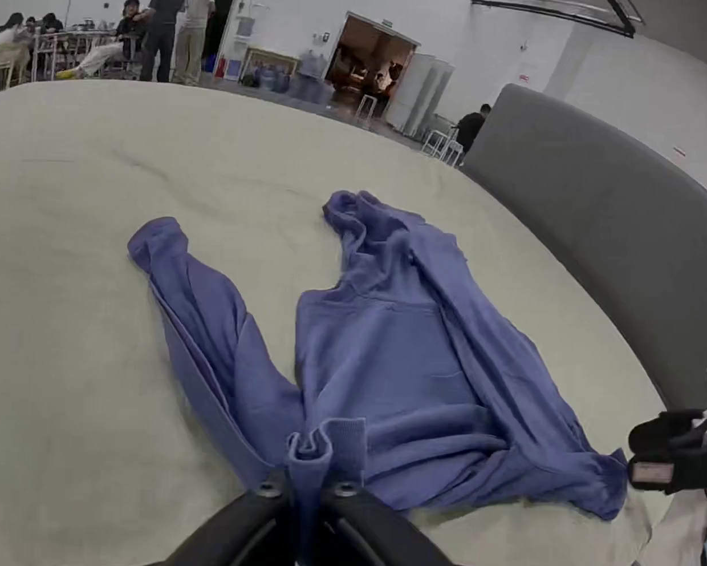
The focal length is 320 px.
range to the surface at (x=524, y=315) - 48 cm
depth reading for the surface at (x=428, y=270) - 38 cm
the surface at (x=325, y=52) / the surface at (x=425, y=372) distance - 711 cm
